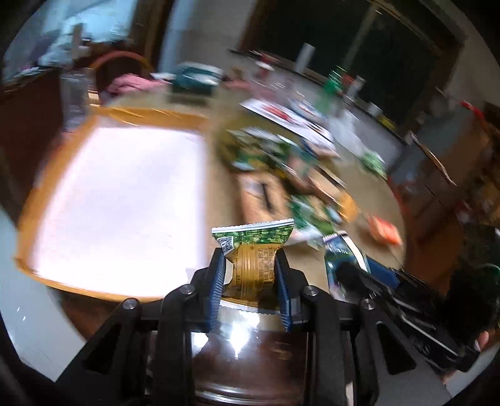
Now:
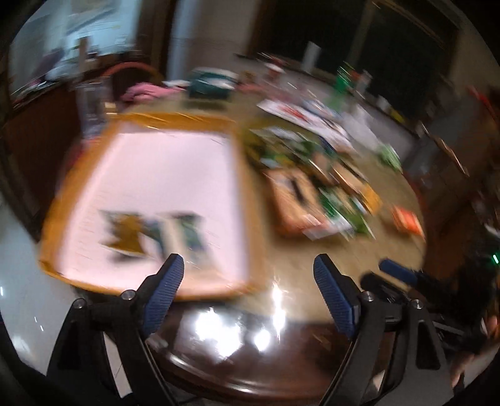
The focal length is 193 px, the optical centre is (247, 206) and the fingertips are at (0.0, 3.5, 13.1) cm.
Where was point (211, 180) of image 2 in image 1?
[178, 181]
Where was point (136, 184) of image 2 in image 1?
[106, 182]
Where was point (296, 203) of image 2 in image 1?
[262, 209]
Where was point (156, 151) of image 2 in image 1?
[130, 147]
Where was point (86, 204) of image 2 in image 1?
[59, 200]
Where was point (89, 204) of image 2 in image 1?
[63, 200]
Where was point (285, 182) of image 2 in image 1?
[253, 186]
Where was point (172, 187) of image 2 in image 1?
[139, 186]
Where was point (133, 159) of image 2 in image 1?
[107, 155]
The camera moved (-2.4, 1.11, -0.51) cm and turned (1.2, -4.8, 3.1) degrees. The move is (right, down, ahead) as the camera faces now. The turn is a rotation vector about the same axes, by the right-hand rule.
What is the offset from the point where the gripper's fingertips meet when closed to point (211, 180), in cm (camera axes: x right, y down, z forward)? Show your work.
In image 1: (178, 181)
Lens distortion: too large to triangulate
Estimated depth ≈ 26.7 cm
Right of the camera ≈ -5.2 cm
Down from the camera ≈ -3.7 cm
From the fingertips = (right, down, depth) − fingertips = (-5.2, -3.7, 26.7) − (0.0, 3.5, 13.1) = (-5.2, -7.2, 13.6) cm
Between the fingers? no
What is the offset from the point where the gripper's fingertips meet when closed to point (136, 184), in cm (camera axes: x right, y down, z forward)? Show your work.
In image 1: (106, 182)
Lens distortion: too large to triangulate
Estimated depth ≈ 22.8 cm
Right of the camera ≈ -15.1 cm
Down from the camera ≈ -2.9 cm
From the fingertips = (right, down, depth) − fingertips = (-15.1, -2.9, 22.8) − (0.0, 3.5, 13.1) = (-15.1, -6.4, 9.7) cm
Between the fingers? no
